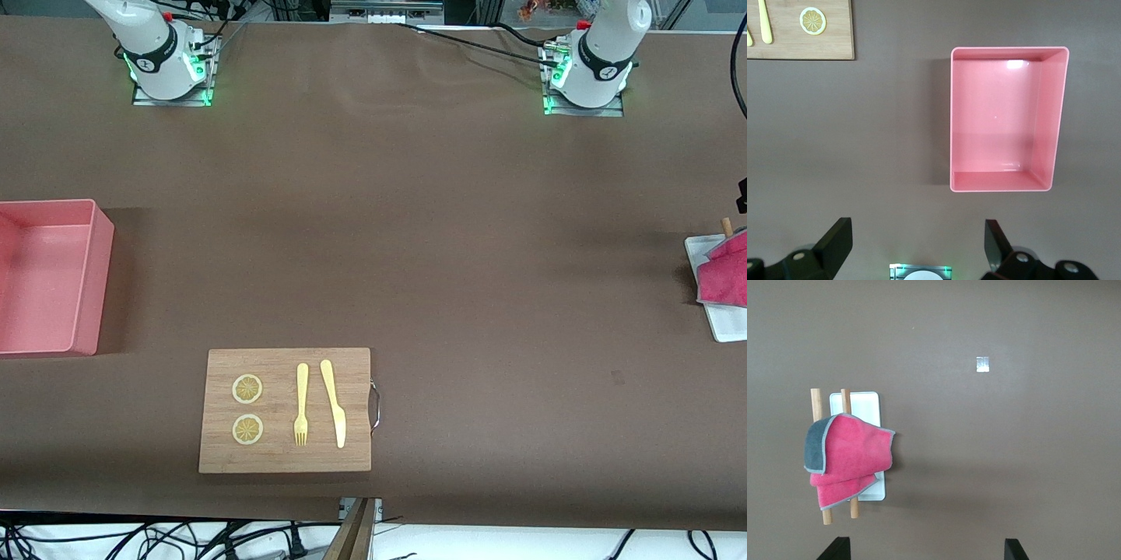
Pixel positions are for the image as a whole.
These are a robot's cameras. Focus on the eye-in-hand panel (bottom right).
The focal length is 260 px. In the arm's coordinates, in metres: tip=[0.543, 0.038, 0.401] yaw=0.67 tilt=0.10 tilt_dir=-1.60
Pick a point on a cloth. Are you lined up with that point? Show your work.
Cloth: at (852, 459)
Going straight down, the gripper lands at: (952, 442)
Offset right in the image ≈ -0.170 m
Offset up in the image ≈ -0.008 m
Image right, in the arm's axes = (cos(yaw), sin(yaw)) = (cos(0.67), sin(0.67)) = (0.784, 0.621)
Image up, in the arm's axes = (-sin(yaw), cos(yaw)) = (-0.621, 0.784)
Move = offset right · image right + offset up · image up = -0.170 · (0.784, 0.621) + (-0.008) · (-0.621, 0.784) = (-0.128, -0.112) m
Goal = tip + move = (0.543, 0.038) + (-0.128, -0.112) = (0.415, -0.074) m
Length of the move = √((-0.128)² + (-0.112)²) = 0.170 m
Lined up (within 0.02 m)? 0.170 ≥ 0.02, so no
